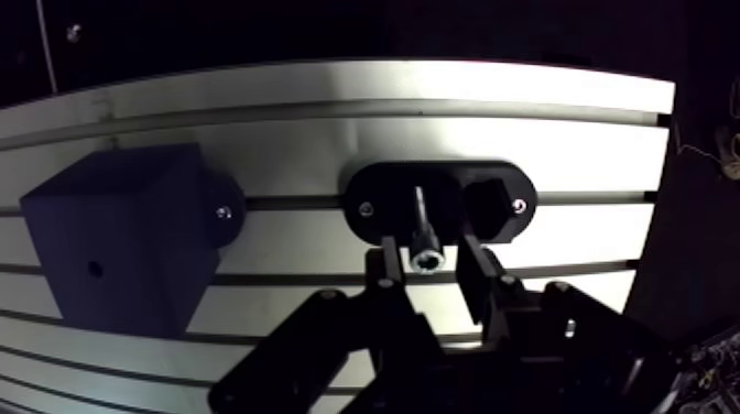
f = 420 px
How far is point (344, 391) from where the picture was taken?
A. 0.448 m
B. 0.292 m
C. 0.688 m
B. 0.292 m

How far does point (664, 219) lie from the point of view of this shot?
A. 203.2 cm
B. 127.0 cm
B. 127.0 cm

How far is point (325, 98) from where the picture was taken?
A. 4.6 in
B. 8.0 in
B. 8.0 in

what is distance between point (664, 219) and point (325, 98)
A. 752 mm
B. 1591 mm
B. 1591 mm

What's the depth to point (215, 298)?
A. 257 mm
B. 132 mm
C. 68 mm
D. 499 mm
A. 257 mm

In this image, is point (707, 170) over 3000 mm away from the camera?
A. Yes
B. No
B. No

